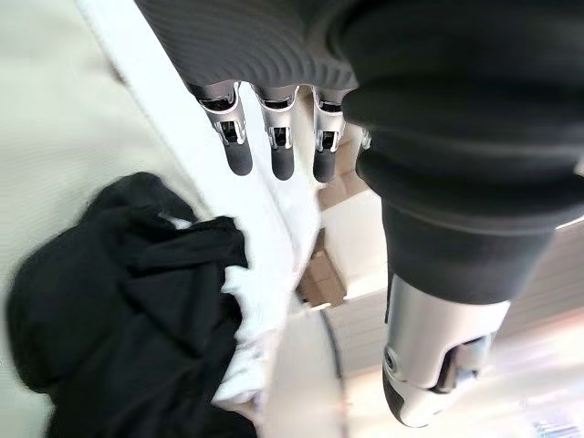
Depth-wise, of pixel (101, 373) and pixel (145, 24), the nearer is pixel (101, 373).
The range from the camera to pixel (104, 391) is 8 in.
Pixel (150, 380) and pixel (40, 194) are 7 in apart.
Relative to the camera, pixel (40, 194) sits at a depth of 9 in.
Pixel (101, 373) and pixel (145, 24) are 21 in apart.
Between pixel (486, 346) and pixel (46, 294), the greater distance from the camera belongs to pixel (46, 294).
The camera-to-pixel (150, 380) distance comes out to 8 in.
